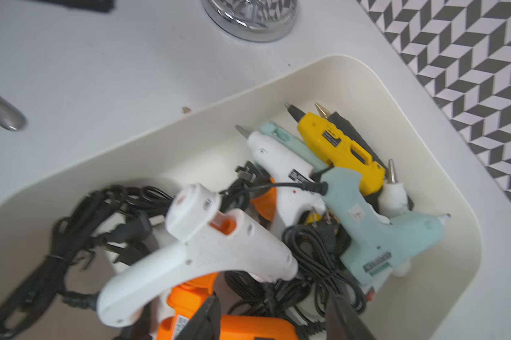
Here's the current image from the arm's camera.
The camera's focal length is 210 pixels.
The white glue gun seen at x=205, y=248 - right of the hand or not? No.
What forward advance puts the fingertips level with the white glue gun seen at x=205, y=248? About 4 centimeters.
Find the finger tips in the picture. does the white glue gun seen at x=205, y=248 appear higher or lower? Higher.
